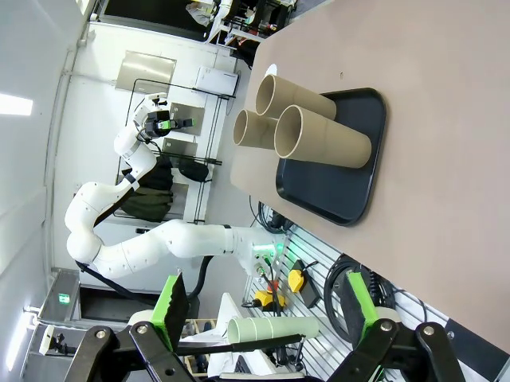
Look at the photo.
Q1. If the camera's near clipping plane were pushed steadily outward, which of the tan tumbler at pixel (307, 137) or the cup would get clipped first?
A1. the tan tumbler

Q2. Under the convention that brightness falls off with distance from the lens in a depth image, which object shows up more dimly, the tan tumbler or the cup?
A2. the cup

